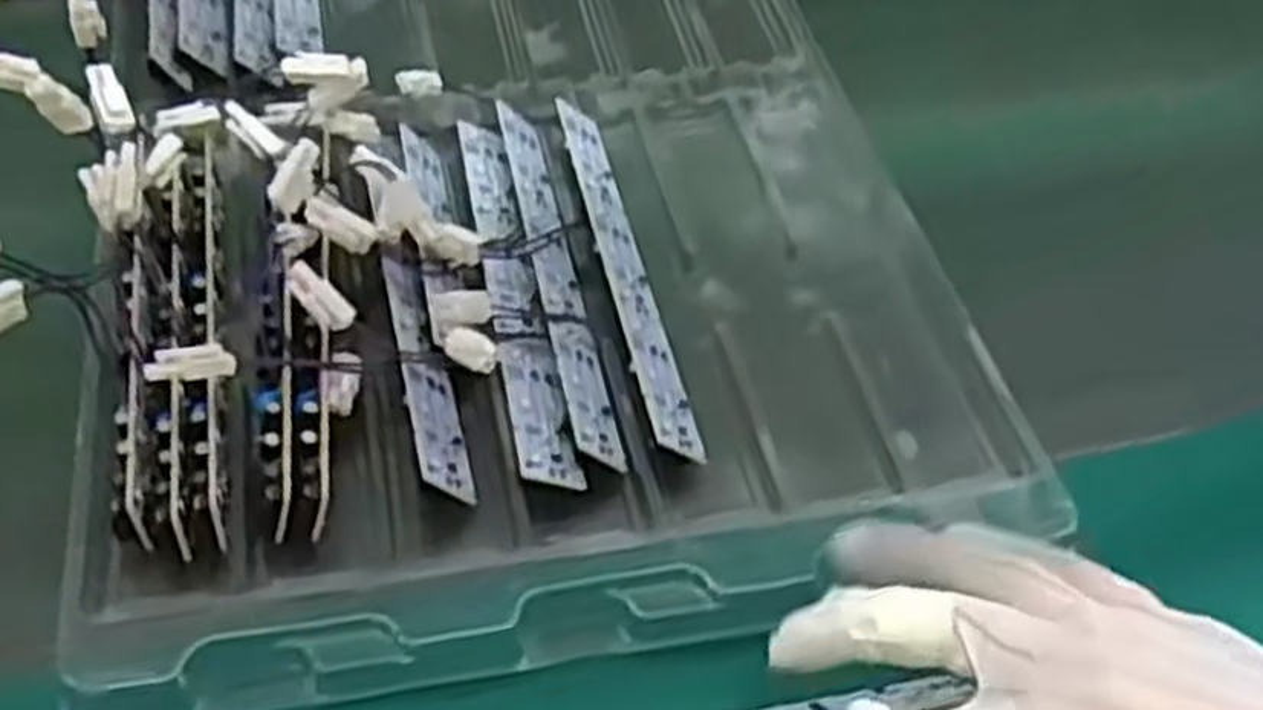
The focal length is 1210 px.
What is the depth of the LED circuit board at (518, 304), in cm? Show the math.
Endpoints: (462, 120), (556, 485)
True size ≈ 14.1 cm
Size in the image = √((556 - 462)² + (485 - 120)²) = 377 px
Distance from the camera = focal length · true size / size in the image = 1210 · 14.1 / 377 = 45.3 cm
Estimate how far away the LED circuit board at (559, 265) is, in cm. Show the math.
Endpoints: (509, 106), (605, 465)
True size ≈ 14.2 cm
Size in the image = √((605 - 509)² + (465 - 106)²) = 372 px
Distance from the camera = focal length · true size / size in the image = 1210 · 14.2 / 372 = 46.2 cm
